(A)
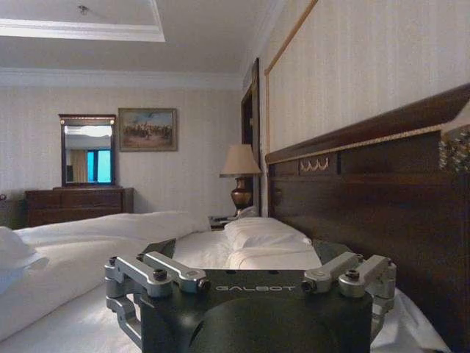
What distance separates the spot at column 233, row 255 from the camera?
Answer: About 1.25 m.
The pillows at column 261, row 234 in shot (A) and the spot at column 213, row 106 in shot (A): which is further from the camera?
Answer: The spot at column 213, row 106 in shot (A).
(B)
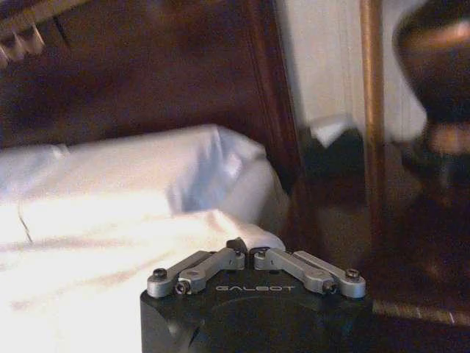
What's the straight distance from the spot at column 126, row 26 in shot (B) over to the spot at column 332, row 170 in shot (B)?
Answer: About 0.63 m.
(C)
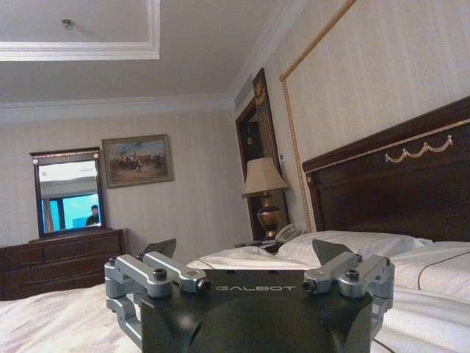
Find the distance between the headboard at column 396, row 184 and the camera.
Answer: About 1.40 m.
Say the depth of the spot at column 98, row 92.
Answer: About 3.32 m.
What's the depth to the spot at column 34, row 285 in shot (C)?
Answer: About 2.69 m.
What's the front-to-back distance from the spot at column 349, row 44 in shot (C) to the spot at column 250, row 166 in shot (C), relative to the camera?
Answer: About 0.93 m.
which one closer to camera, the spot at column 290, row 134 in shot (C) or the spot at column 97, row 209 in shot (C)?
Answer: The spot at column 290, row 134 in shot (C).
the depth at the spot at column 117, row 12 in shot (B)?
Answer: About 0.72 m.
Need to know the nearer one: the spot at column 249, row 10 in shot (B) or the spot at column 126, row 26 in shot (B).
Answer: The spot at column 249, row 10 in shot (B).
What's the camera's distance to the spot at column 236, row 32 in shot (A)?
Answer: About 2.97 m.
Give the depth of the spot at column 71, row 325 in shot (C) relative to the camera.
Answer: About 0.94 m.
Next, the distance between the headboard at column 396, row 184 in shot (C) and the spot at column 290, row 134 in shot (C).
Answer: About 1.19 m.
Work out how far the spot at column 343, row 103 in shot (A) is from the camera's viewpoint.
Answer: About 1.27 m.
